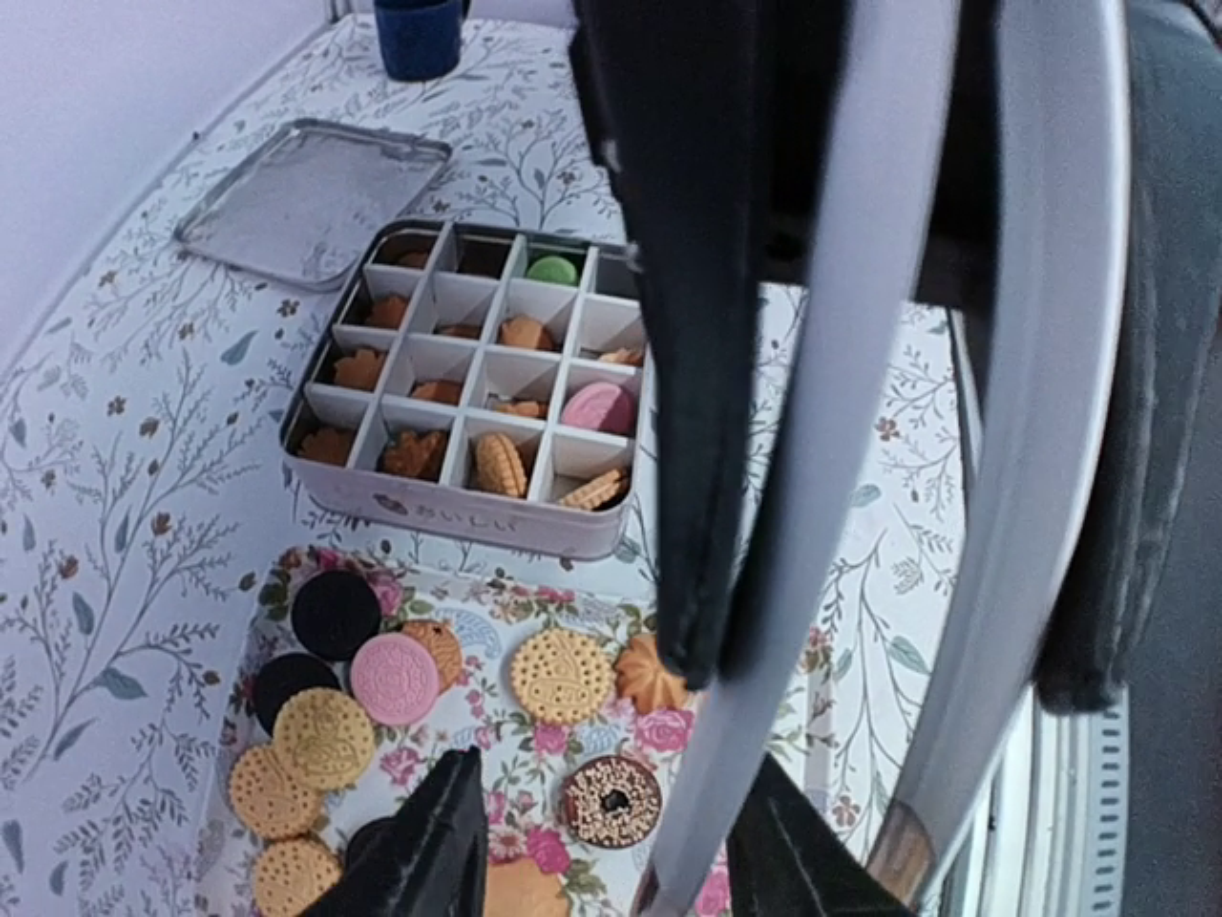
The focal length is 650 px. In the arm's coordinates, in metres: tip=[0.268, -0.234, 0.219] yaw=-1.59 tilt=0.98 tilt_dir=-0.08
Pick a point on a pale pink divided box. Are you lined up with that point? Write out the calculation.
Pale pink divided box: at (592, 316)
Spot straight below the gripper: (569, 792)
Error right in the image ≈ 0.007 m
Error up in the image ≈ 0.249 m
Image right, in the arm's axes = (cos(yaw), sin(yaw)) = (cos(-1.59), sin(-1.59)) = (-0.019, -1.000)
Image up, in the arm's axes = (-sin(yaw), cos(yaw)) = (1.000, -0.019)
Move = error right × image right + error up × image up = 0.007 × (-0.019, -1.000) + 0.249 × (1.000, -0.019) = (0.249, -0.012) m
Target = tip + move = (0.268, -0.234) + (0.249, -0.012) = (0.517, -0.246) m
Length of the move = √(0.249² + (-0.012)²) = 0.249 m
Lined up (within 0.02 m)? 0.249 ≥ 0.02, so no
